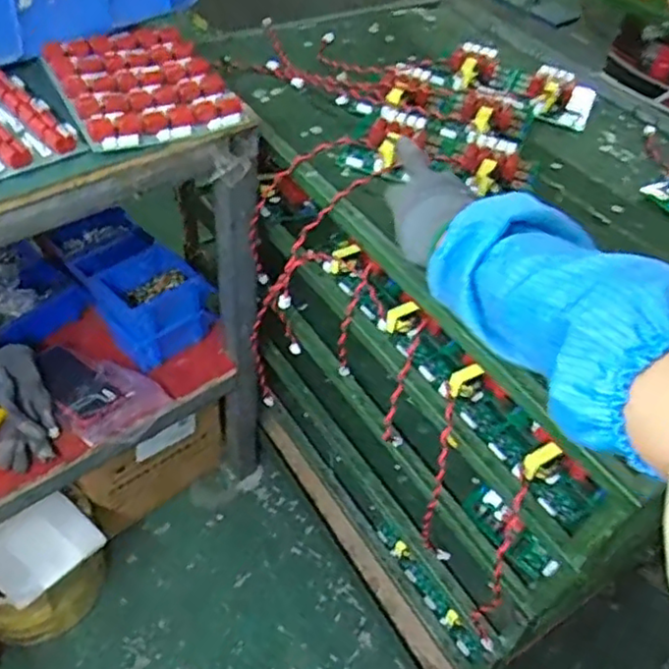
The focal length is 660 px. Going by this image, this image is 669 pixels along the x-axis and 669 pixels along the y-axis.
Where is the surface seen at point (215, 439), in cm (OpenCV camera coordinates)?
(-21.2, 18.7, 116.8)

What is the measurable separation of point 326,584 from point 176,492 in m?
0.31

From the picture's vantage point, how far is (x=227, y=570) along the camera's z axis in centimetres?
112.1

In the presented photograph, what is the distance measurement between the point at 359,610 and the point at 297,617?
0.10 meters

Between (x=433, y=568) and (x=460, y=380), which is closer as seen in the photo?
(x=460, y=380)

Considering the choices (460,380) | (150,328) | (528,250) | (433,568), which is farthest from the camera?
(150,328)

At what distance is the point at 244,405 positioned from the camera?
1.04m

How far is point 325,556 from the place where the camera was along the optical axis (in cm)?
114.1

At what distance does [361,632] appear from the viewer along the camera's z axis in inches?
42.08

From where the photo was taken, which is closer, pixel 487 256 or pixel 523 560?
pixel 487 256

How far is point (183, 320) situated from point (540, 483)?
1.760ft

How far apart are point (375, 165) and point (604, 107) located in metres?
0.40

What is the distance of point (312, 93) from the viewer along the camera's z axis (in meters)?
0.88

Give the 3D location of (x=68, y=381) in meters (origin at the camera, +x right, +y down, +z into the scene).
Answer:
(-0.374, 0.066, 0.917)

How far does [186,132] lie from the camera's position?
0.65 metres

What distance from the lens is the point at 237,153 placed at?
0.74 meters

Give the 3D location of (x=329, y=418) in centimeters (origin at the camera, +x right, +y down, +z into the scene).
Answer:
(-0.7, 12.1, 94.8)

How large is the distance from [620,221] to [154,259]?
0.63 m

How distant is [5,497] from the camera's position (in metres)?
0.81

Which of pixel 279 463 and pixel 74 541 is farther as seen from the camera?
pixel 279 463

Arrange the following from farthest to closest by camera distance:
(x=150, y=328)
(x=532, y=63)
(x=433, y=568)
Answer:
(x=532, y=63)
(x=150, y=328)
(x=433, y=568)

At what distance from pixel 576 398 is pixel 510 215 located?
172 millimetres

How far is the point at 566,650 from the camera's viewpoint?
41.70 inches
